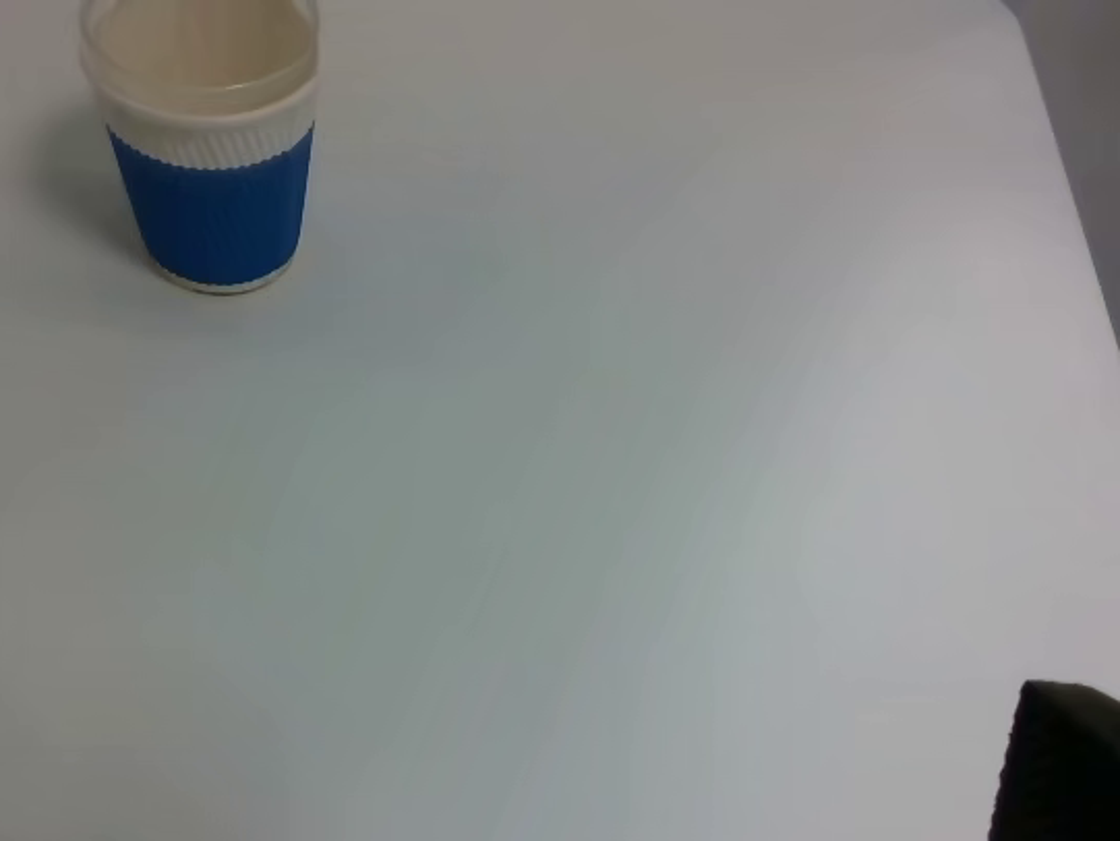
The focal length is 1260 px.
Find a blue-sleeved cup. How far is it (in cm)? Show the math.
Position in the image: (203, 148)
Opposite edges: (112, 147), (311, 147)
Span in the image = 311 − 112 = 199 px
Actual span ≈ 5.2 cm
Distance from the camera = focal length × actual span ÷ span in the image = 1260 × 5.2 ÷ 199 = 32.9 cm
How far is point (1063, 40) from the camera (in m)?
0.53
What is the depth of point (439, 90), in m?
0.45
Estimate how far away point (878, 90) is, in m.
0.48
